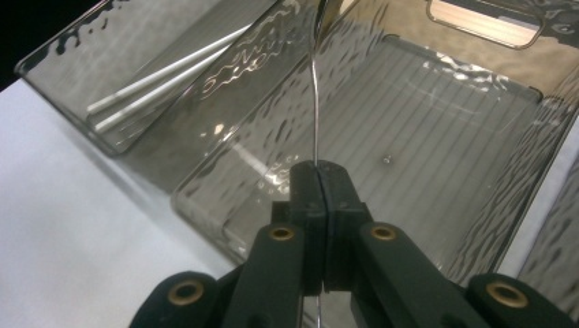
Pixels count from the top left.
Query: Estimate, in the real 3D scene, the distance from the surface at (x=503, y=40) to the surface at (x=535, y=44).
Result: Just about 22 mm.
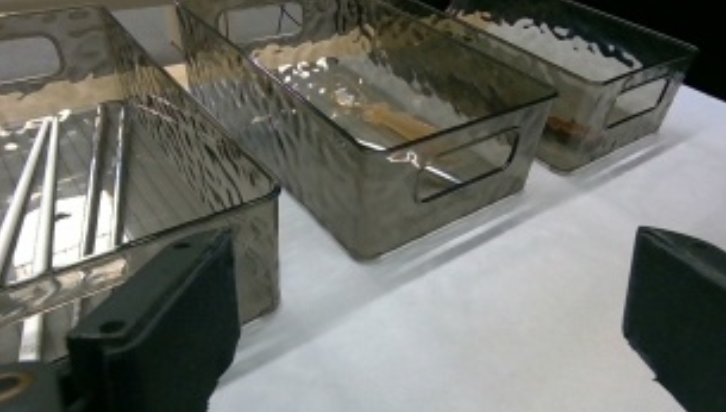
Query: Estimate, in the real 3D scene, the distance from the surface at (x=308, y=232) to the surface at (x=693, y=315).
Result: Just about 256 mm.
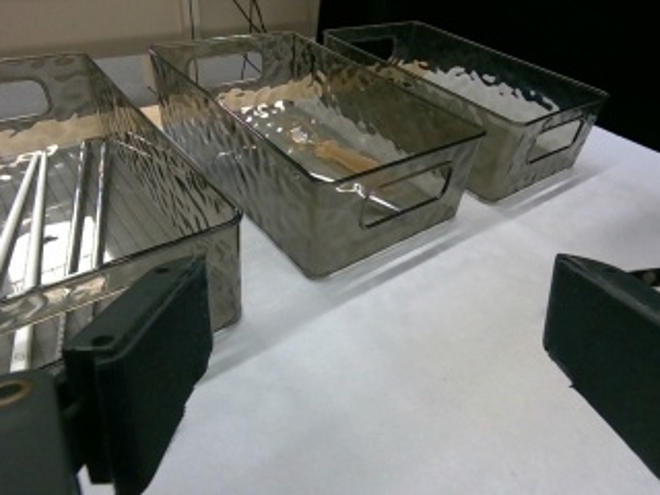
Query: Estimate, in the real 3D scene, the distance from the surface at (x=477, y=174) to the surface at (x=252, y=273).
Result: Just about 216 mm.
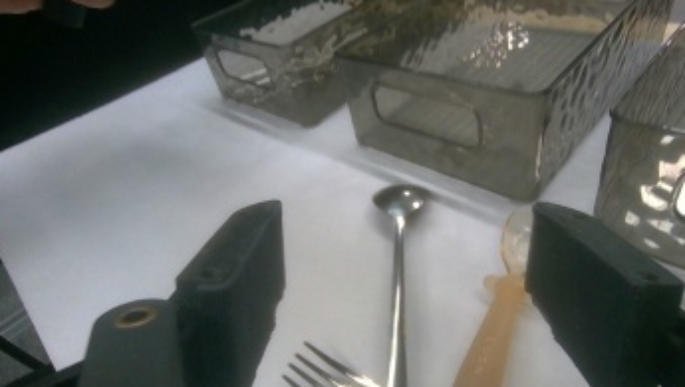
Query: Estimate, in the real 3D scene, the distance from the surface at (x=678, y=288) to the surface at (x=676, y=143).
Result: Just about 146 mm.
